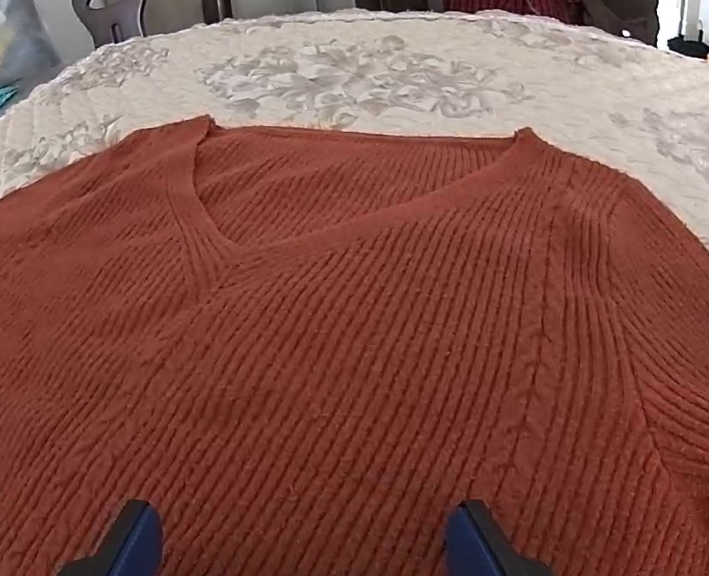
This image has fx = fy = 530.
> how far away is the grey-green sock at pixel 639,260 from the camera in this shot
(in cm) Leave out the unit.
not visible
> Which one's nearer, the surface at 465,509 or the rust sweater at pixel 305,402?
surface at 465,509
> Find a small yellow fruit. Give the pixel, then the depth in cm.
no small yellow fruit in this image
